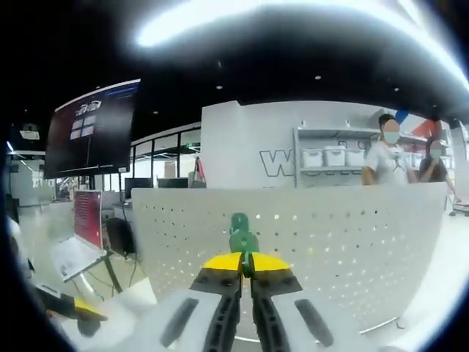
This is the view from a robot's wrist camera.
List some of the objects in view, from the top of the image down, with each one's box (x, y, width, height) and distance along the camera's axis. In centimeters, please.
1. gray metal shelf: [298, 128, 128, 17], 192.7 cm
2. white storage bin: [324, 146, 21, 20], 182.0 cm
3. white storage bin: [302, 149, 21, 19], 194.5 cm
4. white storage bin: [345, 150, 19, 16], 174.0 cm
5. black computer monitor: [125, 177, 27, 22], 212.3 cm
6. black computer monitor: [158, 177, 30, 11], 338.3 cm
7. black office chair: [106, 218, 30, 39], 165.7 cm

